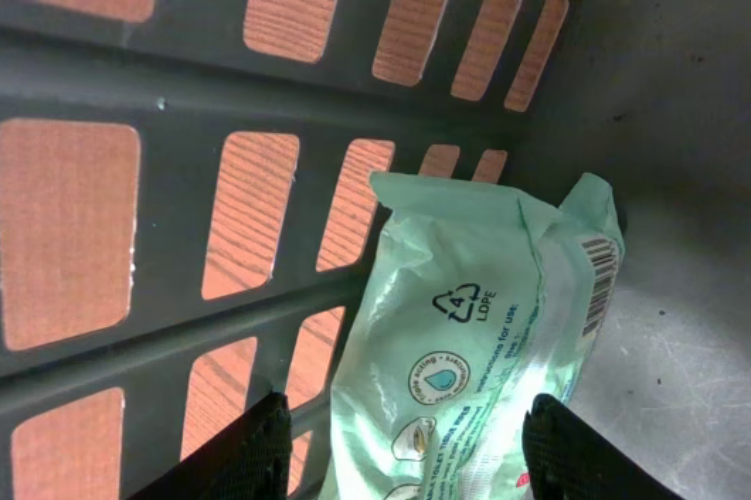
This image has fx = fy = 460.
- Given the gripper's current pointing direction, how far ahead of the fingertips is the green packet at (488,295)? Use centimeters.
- 0.6 cm.
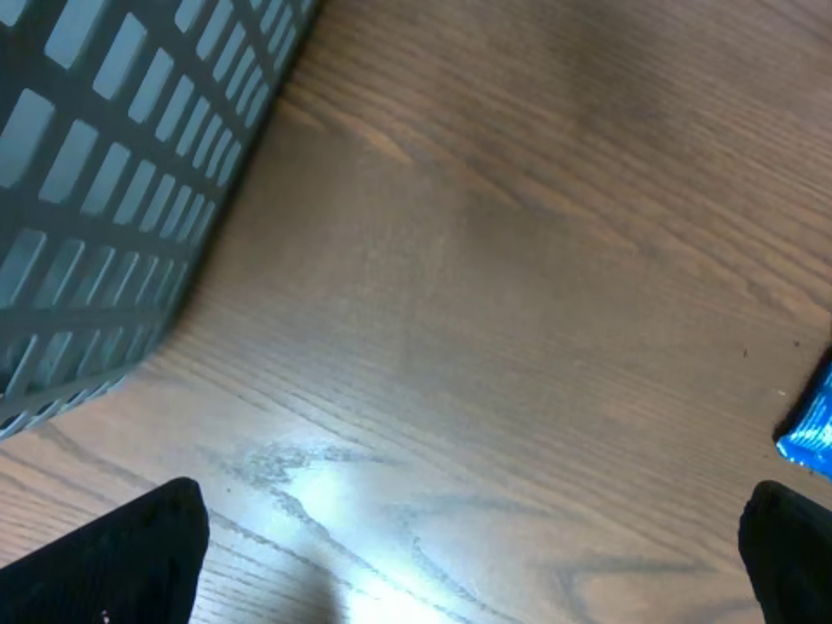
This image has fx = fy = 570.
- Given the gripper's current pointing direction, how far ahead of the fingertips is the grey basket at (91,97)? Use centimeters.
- 11.6 cm.
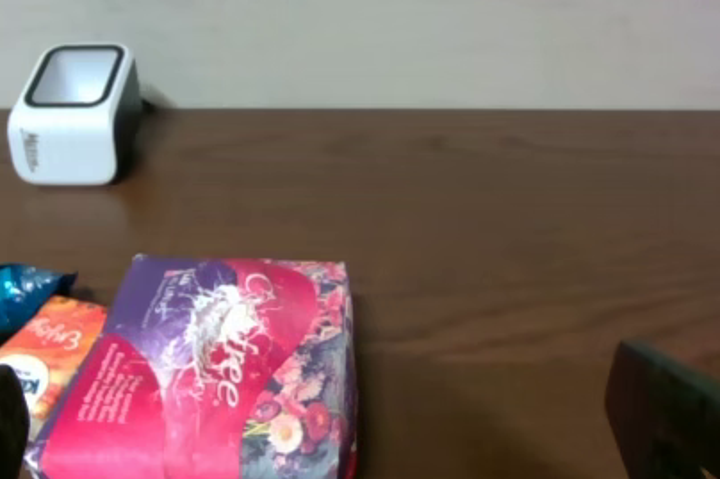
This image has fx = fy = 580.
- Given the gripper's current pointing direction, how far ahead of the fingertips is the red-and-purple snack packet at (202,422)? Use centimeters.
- 9.1 cm.
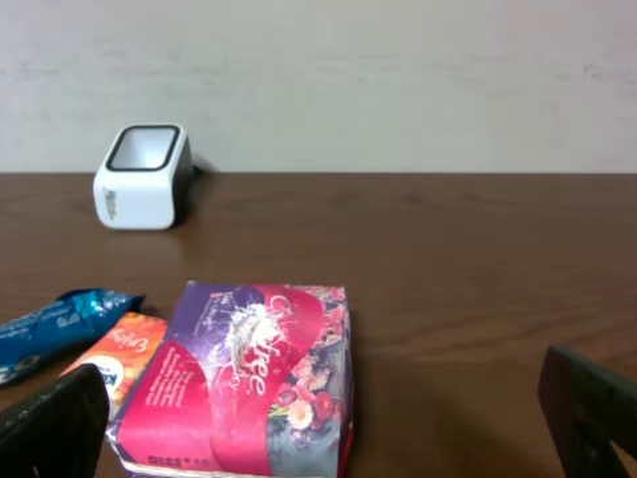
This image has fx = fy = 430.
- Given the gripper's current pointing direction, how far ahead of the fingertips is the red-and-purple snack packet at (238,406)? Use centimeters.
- 9.1 cm.
